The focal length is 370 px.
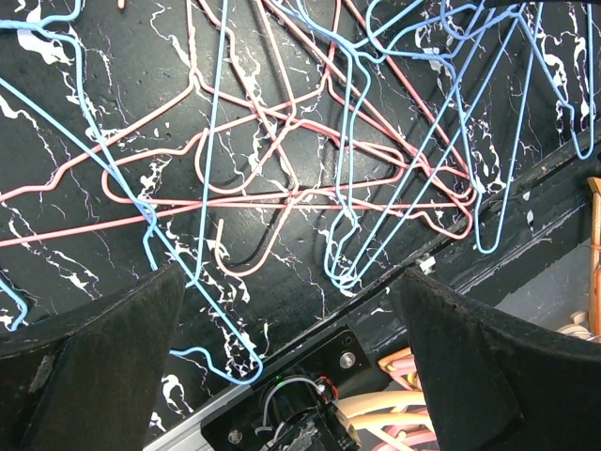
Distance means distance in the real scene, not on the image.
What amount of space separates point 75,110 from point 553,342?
0.345 m

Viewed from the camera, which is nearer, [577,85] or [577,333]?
[577,85]

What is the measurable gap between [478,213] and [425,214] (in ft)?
0.292

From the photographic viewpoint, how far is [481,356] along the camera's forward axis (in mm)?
83

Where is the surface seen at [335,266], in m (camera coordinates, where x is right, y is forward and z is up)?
(0.046, 0.403, -0.042)

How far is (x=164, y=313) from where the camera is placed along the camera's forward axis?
13.0cm

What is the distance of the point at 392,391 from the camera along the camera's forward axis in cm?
43.5

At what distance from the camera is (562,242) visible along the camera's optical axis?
1.634ft

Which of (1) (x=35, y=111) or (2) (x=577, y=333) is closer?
(1) (x=35, y=111)

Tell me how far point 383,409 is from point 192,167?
346mm

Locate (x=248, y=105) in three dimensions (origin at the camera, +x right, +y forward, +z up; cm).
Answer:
(-4.1, 33.2, 11.0)

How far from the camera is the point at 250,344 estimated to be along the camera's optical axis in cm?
39.3

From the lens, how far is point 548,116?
44.7cm

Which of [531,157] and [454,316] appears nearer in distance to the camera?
[454,316]

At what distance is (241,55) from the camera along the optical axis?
0.329 meters

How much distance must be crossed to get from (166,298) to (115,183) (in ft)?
0.745

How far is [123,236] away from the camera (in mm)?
331
